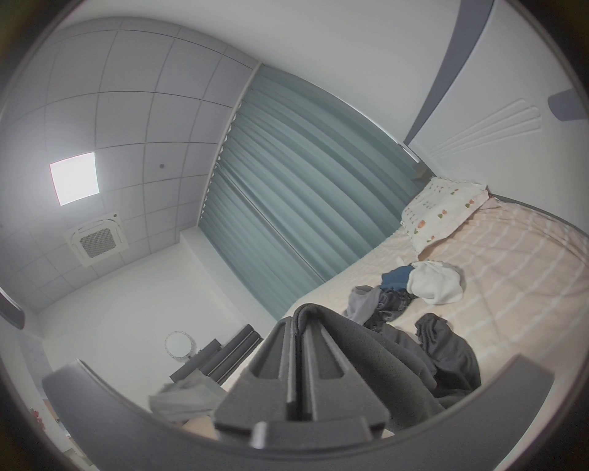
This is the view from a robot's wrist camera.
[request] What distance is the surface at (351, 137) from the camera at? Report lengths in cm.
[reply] 136.4 centimetres
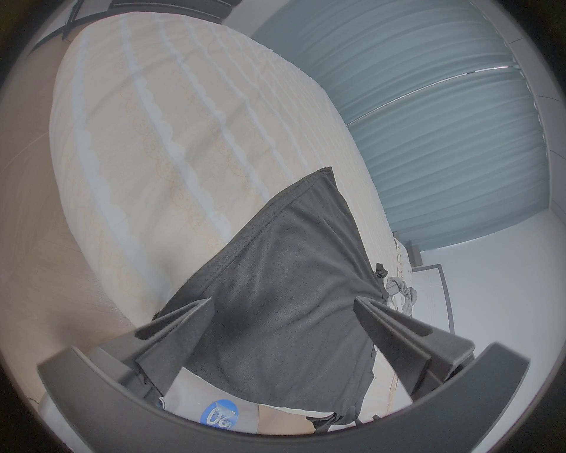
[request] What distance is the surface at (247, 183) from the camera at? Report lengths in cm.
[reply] 18.0 centimetres
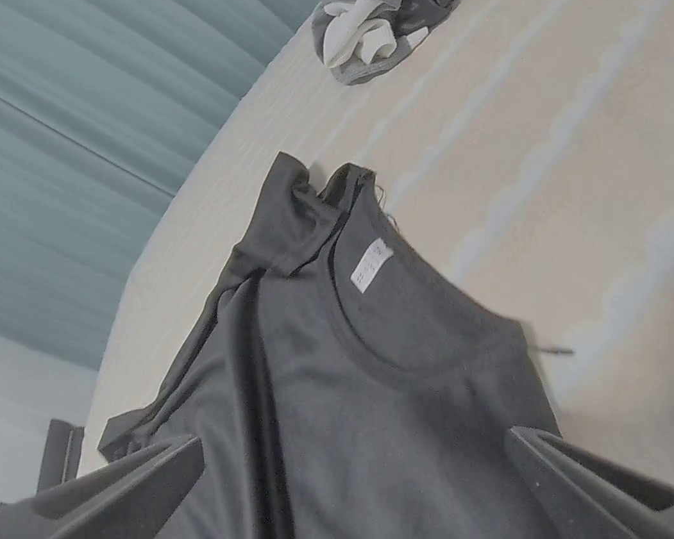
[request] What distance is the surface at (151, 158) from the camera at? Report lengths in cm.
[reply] 144.7 centimetres
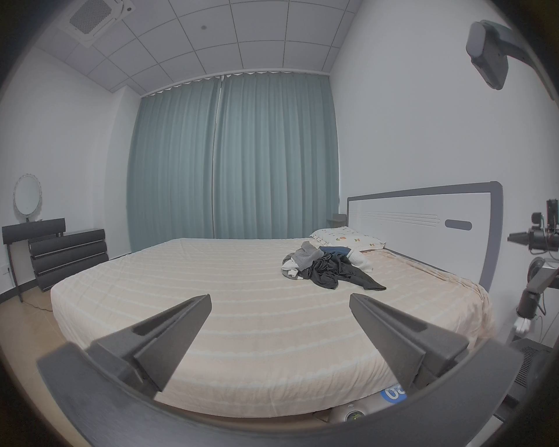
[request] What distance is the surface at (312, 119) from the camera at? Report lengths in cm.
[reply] 183.4 centimetres
